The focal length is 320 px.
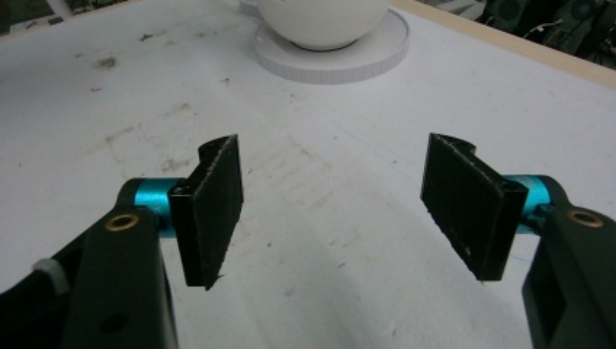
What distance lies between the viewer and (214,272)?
0.09 metres

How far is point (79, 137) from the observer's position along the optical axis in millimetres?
271

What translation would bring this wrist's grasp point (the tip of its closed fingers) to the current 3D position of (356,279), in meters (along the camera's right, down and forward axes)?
(0.018, 0.051, 0.058)

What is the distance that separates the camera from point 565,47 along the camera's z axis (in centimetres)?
130.4

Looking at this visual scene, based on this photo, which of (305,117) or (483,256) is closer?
(483,256)

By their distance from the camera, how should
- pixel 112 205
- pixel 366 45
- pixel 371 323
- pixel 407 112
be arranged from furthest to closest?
pixel 366 45 > pixel 407 112 > pixel 112 205 > pixel 371 323

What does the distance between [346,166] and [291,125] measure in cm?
6.4

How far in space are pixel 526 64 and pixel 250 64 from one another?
270 mm

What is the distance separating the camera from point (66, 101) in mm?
312

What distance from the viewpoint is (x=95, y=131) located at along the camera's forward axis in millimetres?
275

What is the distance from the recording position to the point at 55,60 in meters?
0.37

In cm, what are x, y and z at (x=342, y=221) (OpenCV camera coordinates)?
(2.1, 2.9, 19.5)

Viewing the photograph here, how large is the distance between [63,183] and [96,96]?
11.9 cm

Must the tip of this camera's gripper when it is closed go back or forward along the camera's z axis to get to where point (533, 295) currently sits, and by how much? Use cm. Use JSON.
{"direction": "back", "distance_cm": 4.3}

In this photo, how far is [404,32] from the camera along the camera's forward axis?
1.078 ft

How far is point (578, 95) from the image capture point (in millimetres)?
260

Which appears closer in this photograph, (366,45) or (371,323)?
(371,323)

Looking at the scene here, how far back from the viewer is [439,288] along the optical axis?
164mm

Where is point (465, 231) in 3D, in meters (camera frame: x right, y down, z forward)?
(0.043, 0.016, 0.085)

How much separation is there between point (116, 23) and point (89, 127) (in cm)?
23.7

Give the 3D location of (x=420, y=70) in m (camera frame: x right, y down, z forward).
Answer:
(0.108, -0.099, 0.301)

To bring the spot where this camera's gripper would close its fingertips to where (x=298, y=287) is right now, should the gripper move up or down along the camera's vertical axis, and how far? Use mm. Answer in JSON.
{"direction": "down", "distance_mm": 54}

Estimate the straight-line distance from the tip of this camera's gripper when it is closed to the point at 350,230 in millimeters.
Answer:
85

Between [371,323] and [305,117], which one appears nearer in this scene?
[371,323]

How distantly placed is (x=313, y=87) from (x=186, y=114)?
0.384ft

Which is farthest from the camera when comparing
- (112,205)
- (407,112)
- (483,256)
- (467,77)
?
(467,77)

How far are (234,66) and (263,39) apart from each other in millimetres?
43
